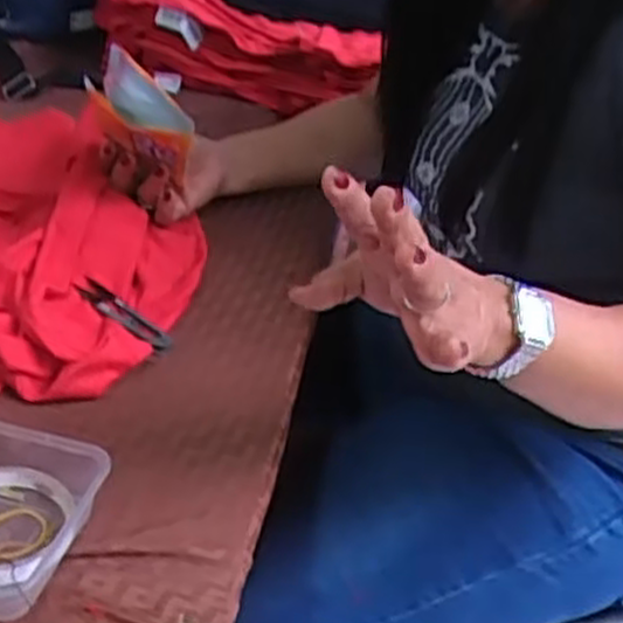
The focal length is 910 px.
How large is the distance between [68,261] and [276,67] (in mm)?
392

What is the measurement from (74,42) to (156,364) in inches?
24.02

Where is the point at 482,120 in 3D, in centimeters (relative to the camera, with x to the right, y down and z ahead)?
(13.6, -15.2, 73.5)

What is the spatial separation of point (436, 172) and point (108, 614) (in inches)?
17.18

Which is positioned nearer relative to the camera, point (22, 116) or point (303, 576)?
point (303, 576)

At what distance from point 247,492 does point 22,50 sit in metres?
0.745

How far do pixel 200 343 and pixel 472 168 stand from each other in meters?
0.254

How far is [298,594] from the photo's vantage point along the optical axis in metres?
0.699

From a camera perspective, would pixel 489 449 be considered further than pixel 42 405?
Yes

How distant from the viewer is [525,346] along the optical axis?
505mm

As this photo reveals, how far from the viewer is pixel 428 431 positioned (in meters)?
0.739

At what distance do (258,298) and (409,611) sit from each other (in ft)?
0.904

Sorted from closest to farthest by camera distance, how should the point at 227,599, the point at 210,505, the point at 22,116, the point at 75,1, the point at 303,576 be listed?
1. the point at 227,599
2. the point at 210,505
3. the point at 303,576
4. the point at 22,116
5. the point at 75,1

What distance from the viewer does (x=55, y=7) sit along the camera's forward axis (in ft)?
3.606

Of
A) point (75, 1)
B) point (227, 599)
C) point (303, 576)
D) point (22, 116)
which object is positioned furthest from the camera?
point (75, 1)

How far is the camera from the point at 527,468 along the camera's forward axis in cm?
70.1

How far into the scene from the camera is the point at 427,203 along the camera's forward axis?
0.780 m

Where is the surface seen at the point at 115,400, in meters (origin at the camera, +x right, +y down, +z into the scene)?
(-0.139, 0.063, 0.643)

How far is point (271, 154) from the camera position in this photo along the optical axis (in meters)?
0.859

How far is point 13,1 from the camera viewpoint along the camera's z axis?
3.473ft

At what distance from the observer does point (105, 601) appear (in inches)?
19.95

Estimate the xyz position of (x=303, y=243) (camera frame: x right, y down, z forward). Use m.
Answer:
(-0.008, -0.064, 0.860)

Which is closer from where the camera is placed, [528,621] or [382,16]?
[528,621]
